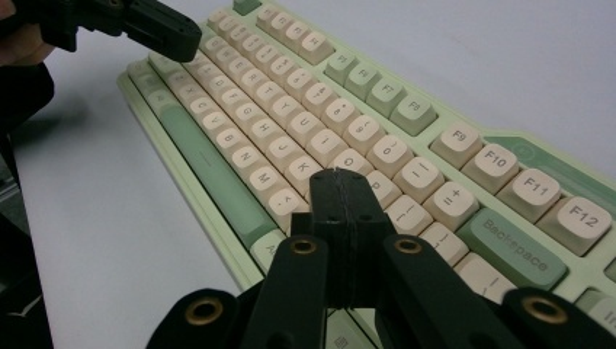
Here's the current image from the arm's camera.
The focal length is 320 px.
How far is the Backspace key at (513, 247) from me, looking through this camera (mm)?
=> 122 mm
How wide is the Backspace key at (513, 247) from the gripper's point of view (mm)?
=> 17 mm
